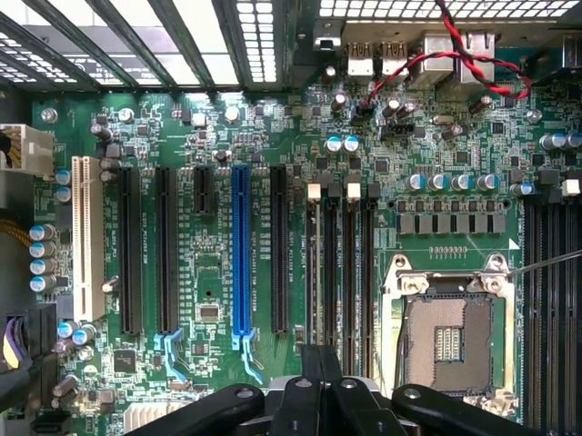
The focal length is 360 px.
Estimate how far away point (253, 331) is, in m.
0.20
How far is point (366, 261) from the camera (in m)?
0.20
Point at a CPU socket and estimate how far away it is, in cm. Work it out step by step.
Position in the image: (447, 341)
Edge pixels: (381, 335), (513, 334)
Apparent size = √((513 − 381)² + (335 − 334)²) = 132 px
Physical size ≈ 7.7 cm
Depth = focal length × physical size / apparent size = 360 × 7.7 / 132 = 21.0 cm
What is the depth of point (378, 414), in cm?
8.4
